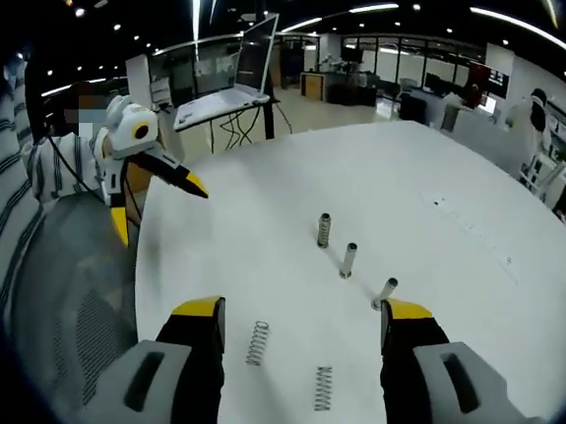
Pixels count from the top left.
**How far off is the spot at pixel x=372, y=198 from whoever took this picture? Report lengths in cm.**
Depth: 39.0 cm.

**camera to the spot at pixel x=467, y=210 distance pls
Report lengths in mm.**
I'd estimate 337 mm.

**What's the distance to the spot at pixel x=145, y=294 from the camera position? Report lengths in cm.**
The depth is 25.0 cm.

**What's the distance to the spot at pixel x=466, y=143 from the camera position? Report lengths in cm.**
About 70.1 cm from the camera.

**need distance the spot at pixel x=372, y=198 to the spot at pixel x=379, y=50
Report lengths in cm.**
594.7 cm

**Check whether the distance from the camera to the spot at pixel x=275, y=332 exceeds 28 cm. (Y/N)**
N.

